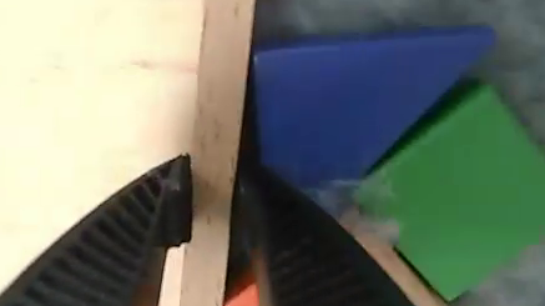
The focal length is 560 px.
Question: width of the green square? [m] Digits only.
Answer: 0.035

